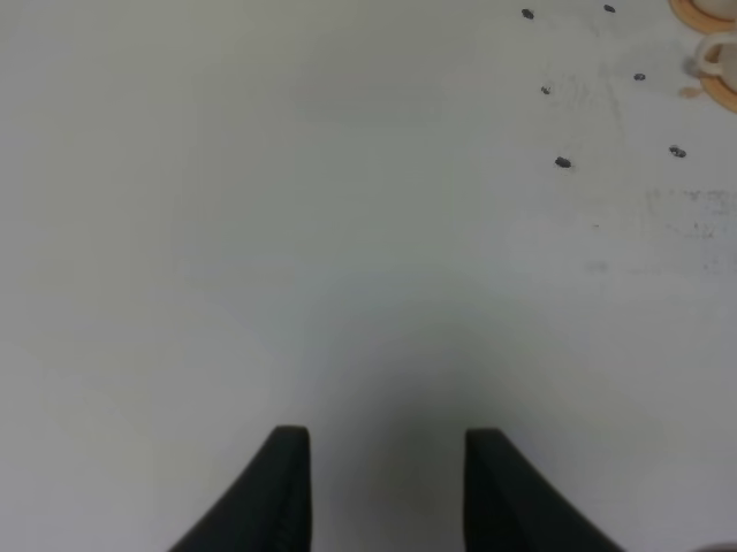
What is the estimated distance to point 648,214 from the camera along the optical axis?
0.397 meters

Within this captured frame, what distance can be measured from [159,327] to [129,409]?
43 mm

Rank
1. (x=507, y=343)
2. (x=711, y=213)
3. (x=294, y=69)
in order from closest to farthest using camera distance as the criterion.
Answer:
(x=507, y=343) → (x=711, y=213) → (x=294, y=69)

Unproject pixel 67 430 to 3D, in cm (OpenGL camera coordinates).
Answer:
(-13.8, -6.8, -31.6)

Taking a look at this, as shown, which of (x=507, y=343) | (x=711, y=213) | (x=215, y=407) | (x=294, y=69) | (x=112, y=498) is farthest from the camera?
(x=294, y=69)

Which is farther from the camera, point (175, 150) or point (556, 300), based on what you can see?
point (175, 150)

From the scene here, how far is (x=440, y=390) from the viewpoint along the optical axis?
33.7 cm

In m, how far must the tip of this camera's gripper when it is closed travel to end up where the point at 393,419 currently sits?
0.207

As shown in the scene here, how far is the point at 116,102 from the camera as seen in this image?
421 millimetres

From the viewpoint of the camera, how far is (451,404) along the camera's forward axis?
0.334 metres

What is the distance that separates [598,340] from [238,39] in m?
0.292

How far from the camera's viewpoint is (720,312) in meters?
0.366

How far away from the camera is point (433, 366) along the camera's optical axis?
1.125ft

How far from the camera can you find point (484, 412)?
33.3 centimetres

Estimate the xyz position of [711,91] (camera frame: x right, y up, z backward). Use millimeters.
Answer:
(214, 121, -449)

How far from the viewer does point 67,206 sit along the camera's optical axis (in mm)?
379

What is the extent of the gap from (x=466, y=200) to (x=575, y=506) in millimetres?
172

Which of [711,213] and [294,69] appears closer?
[711,213]

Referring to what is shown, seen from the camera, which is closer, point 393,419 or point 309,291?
point 393,419

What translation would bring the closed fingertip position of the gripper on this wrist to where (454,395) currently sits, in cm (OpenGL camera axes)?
(3.5, -2.5, -21.3)

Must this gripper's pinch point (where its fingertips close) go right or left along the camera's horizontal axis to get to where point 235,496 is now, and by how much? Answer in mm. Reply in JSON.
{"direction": "left", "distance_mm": 22}

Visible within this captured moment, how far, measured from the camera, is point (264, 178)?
1.299 feet

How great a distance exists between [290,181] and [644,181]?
20.5 cm

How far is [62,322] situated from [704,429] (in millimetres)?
312

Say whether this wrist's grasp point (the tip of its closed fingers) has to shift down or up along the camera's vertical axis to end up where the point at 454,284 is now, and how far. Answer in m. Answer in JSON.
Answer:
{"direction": "up", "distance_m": 0.028}

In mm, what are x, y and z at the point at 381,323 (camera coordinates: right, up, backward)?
(3, -22, -353)

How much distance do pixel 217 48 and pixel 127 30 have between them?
0.061 metres
